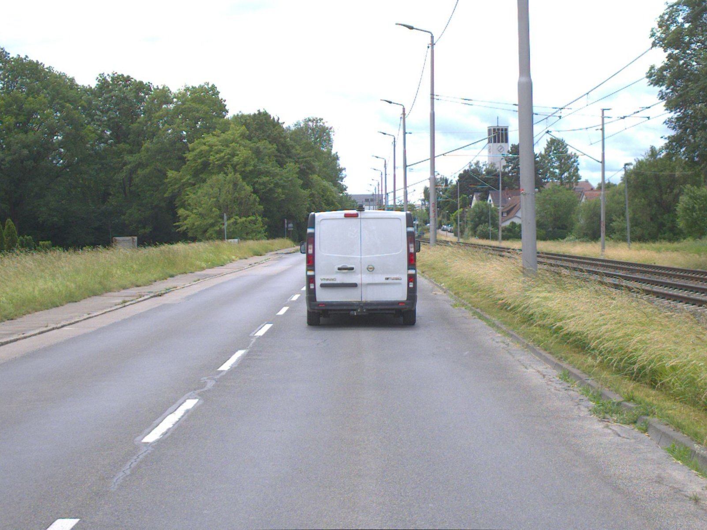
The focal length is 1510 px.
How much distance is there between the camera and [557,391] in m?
14.7

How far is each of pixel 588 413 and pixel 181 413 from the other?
347cm

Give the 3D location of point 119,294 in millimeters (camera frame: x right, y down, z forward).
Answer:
(-5712, 721, 37119)

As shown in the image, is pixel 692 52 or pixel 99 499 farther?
pixel 692 52

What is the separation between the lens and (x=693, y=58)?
64.6 m

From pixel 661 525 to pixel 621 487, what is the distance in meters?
1.12

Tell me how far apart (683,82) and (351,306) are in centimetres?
4367

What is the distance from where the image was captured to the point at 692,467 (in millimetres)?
10010

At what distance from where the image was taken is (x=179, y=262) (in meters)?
55.3

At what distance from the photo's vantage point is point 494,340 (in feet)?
70.1

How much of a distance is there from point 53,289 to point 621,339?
65.9ft

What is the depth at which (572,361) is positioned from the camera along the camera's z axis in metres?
17.2

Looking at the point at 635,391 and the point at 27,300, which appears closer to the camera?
the point at 635,391

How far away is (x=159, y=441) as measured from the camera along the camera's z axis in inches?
441

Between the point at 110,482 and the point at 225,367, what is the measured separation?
26.2 feet

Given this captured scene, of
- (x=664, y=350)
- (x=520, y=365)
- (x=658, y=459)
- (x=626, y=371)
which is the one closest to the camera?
(x=658, y=459)

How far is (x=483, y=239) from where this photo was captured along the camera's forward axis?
136ft

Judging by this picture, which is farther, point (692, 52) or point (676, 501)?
point (692, 52)

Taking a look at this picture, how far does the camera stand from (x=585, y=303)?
16.9 m

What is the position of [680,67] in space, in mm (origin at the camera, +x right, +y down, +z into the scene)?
(14342, -8608, 66191)

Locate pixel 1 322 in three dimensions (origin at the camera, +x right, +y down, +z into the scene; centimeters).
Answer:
(-617, 101, 2666)

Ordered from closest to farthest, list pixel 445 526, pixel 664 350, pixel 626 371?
pixel 445 526 < pixel 664 350 < pixel 626 371

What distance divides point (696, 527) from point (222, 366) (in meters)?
9.98
